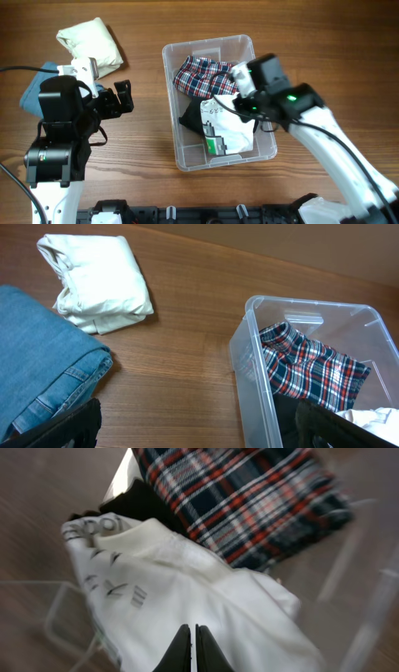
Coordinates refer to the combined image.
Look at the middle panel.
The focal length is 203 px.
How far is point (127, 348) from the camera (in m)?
0.380
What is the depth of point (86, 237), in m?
0.379
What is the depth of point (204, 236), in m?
0.536
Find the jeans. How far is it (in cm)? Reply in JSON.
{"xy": [37, 361], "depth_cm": 29.4}
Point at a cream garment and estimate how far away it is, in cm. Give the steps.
Location: (100, 283)
Edge pixels: (63, 287), (138, 266)
Size in the image = √((138 - 63)² + (287 - 266)²) = 78 px
Actual size ≈ 13.9 cm
Depth = focal length × actual size / size in the image = 203 × 13.9 / 78 = 36.2 cm
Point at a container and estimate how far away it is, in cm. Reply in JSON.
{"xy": [250, 367], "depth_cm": 32.0}
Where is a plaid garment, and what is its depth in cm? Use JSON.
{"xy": [306, 367], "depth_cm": 38.2}
